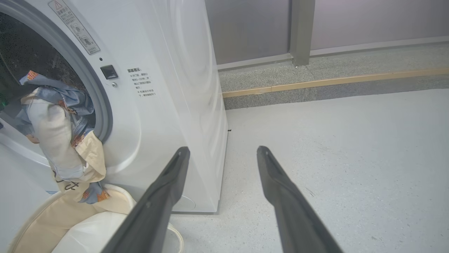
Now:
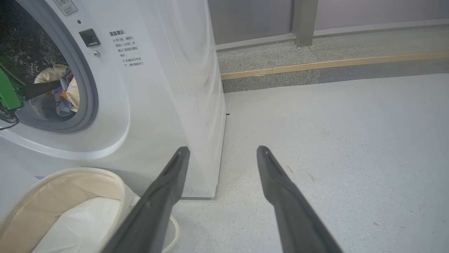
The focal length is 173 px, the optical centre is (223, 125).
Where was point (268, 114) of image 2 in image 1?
[268, 130]
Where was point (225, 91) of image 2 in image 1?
[226, 108]
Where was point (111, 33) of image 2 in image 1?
[128, 70]
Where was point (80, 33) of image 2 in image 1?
[101, 68]
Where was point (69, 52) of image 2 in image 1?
[91, 82]
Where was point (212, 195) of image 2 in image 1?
[214, 210]
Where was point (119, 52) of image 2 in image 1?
[135, 85]
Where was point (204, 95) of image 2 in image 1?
[206, 115]
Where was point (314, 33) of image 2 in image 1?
[310, 53]
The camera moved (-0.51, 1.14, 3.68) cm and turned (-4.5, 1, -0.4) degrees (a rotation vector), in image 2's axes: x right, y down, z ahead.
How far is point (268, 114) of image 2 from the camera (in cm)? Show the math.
Same point in image 1: (268, 130)
Lens distortion: small
Corrected for the turn = (268, 130) rotated by (4.5, -1, 0.4) degrees = (265, 117)
Disparity in x = 265 − 268 = -3 px, too small to triangulate
Depth ≈ 79.7 cm
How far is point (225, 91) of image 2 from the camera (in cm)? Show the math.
Same point in image 1: (226, 108)
Lens distortion: small
Corrected for the turn = (226, 108) rotated by (4.5, -1, 0.4) degrees = (223, 94)
Disparity in y = 94 − 91 = 3 px, too small to triangulate
Depth ≈ 97.0 cm
